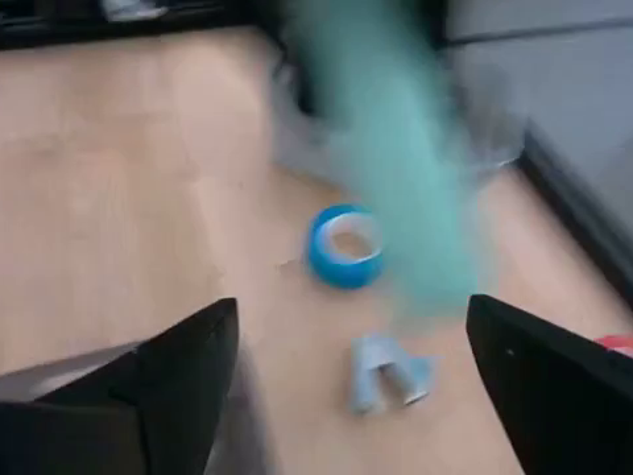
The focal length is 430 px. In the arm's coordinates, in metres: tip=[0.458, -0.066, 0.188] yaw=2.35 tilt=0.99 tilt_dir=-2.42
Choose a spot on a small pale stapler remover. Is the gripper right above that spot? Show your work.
Small pale stapler remover: at (391, 370)
Spot straight below the gripper: (301, 451)
Offset right in the image ≈ 0.059 m
Offset up in the image ≈ 0.048 m
Image right, in the arm's axes = (cos(yaw), sin(yaw)) = (cos(2.35), sin(2.35)) = (-0.703, 0.711)
Image up, in the arm's axes = (-sin(yaw), cos(yaw)) = (-0.711, -0.703)
Move = offset right · image right + offset up · image up = 0.059 · (-0.703, 0.711) + 0.048 · (-0.711, -0.703) = (-0.076, 0.008) m
Goal = tip + move = (0.458, -0.066) + (-0.076, 0.008) = (0.382, -0.058) m
Length of the move = √((-0.076)² + 0.008²) = 0.076 m
Lined up (within 0.02 m)? 0.076 ≥ 0.02, so no
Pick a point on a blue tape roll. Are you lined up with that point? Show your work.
Blue tape roll: at (346, 247)
Spot straight below the gripper: (301, 451)
Offset right in the image ≈ 0.034 m
Offset up in the image ≈ 0.149 m
Image right, in the arm's axes = (cos(yaw), sin(yaw)) = (cos(2.35), sin(2.35)) = (-0.703, 0.711)
Image up, in the arm's axes = (-sin(yaw), cos(yaw)) = (-0.711, -0.703)
Move = offset right · image right + offset up · image up = 0.034 · (-0.703, 0.711) + 0.149 · (-0.711, -0.703) = (-0.130, -0.081) m
Goal = tip + move = (0.458, -0.066) + (-0.130, -0.081) = (0.328, -0.147) m
Length of the move = √((-0.130)² + (-0.081)²) = 0.153 m
Lined up (within 0.02 m)? 0.153 ≥ 0.02, so no
